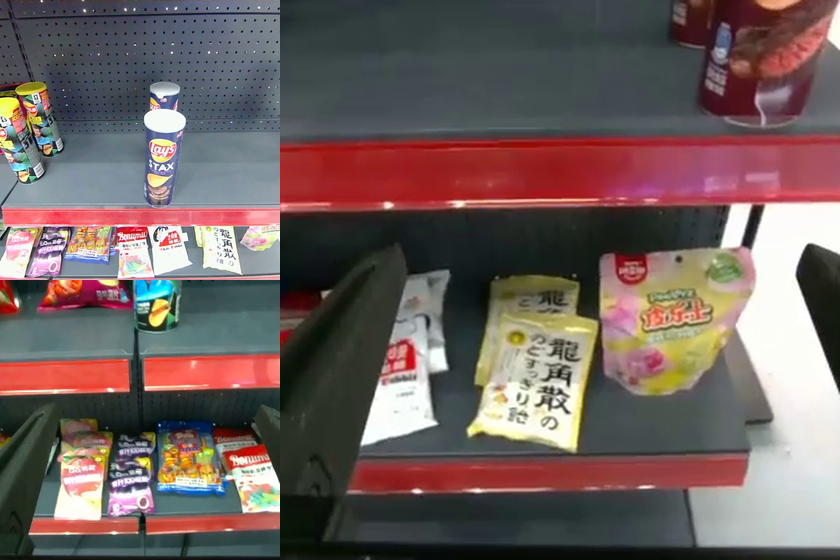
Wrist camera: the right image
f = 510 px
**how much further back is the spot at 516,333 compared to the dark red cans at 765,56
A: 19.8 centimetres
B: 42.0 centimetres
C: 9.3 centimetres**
B

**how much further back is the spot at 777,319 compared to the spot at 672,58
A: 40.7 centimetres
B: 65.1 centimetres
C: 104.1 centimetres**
C

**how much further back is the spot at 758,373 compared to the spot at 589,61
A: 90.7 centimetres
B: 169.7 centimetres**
A

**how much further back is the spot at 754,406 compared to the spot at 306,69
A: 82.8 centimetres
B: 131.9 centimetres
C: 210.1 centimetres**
A

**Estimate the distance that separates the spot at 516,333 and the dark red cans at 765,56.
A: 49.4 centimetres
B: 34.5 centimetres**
A

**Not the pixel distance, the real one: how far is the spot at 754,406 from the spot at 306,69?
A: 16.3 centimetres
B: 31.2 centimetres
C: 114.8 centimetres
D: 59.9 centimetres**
C

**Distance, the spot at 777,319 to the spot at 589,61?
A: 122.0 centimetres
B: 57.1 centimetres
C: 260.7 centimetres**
A

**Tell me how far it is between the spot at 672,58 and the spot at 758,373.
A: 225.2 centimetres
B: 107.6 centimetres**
B

